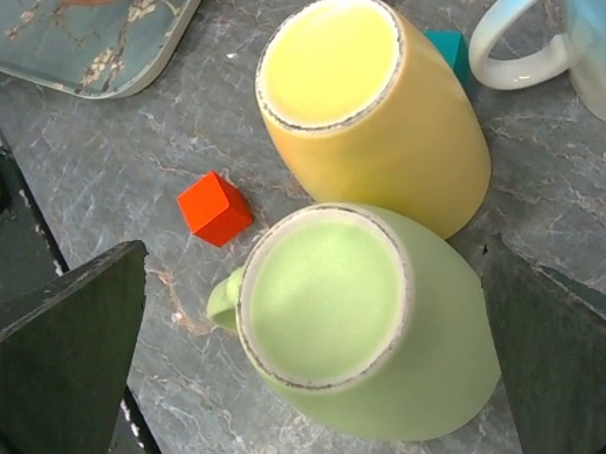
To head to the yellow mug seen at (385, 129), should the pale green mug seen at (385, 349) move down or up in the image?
up
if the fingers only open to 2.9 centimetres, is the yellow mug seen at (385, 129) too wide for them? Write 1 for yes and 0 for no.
1
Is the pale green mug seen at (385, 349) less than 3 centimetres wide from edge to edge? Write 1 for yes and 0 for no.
0
